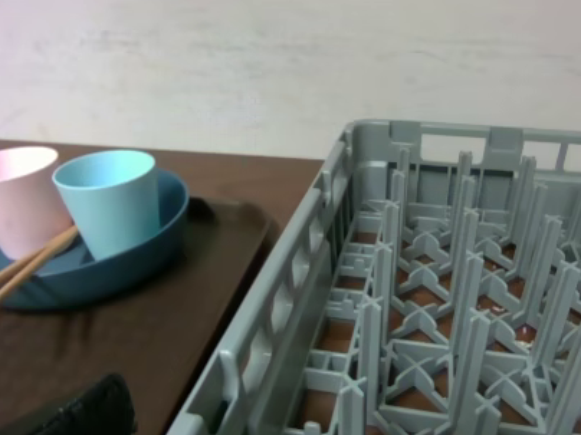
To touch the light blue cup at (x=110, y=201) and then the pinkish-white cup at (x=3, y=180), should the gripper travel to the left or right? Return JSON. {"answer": "left"}
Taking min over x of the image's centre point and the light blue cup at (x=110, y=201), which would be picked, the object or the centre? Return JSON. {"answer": "the object"}
